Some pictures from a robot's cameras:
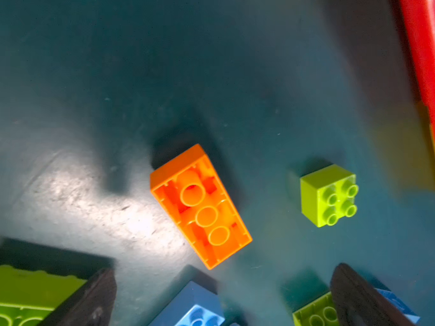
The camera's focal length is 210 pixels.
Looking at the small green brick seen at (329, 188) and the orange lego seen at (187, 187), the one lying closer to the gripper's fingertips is the orange lego.
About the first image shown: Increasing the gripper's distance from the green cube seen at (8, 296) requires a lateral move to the right.
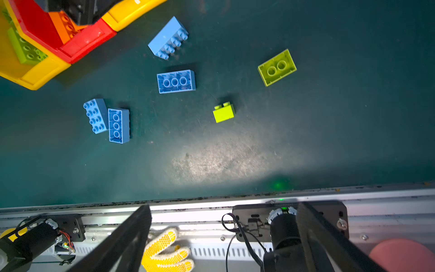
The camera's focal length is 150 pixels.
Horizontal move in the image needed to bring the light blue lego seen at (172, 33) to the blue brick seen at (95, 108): left.
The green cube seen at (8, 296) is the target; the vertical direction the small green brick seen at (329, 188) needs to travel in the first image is down.
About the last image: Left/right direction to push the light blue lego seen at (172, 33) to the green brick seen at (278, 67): right.
